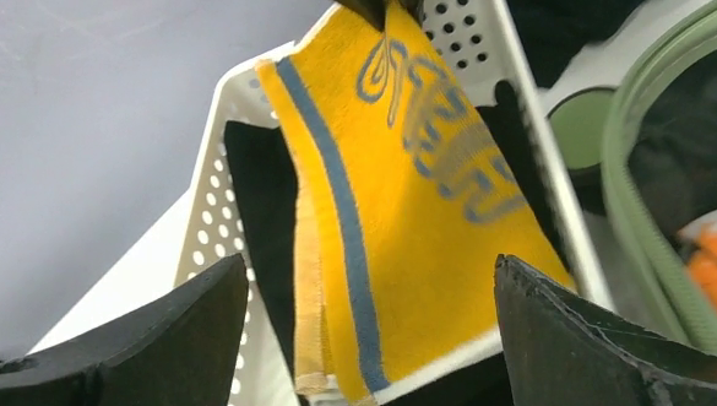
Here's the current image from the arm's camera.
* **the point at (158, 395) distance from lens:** 8.8 centimetres
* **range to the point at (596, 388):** 7.9 centimetres
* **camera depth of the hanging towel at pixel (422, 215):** 25.0 centimetres
